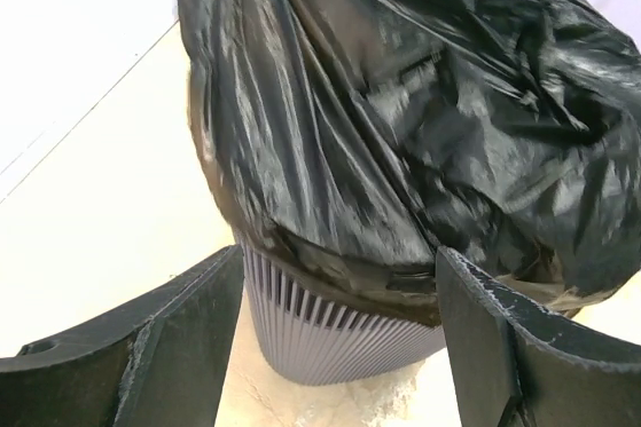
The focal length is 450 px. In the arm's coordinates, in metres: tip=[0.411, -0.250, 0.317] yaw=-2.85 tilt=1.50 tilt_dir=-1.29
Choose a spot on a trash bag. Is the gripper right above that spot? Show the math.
Trash bag: pixel (409, 91)
Spot straight below the gripper: (297, 422)
Error right in the image ≈ 0.033 m
Error up in the image ≈ 0.095 m
Image right, in the arm's axes = (cos(yaw), sin(yaw)) = (cos(-2.85), sin(-2.85)) = (-0.958, -0.287)
Image up, in the arm's axes = (-sin(yaw), cos(yaw)) = (0.287, -0.958)
Move = error right * image right + error up * image up = 0.033 * (-0.958, -0.287) + 0.095 * (0.287, -0.958) = (-0.004, -0.100) m
New position = tip + move = (0.411, -0.250) + (-0.004, -0.100) = (0.407, -0.350) m
Length of the move = sqrt((-0.004)^2 + (-0.100)^2) = 0.100 m
Lined up (within 0.02 m)? 0.100 >= 0.02, so no
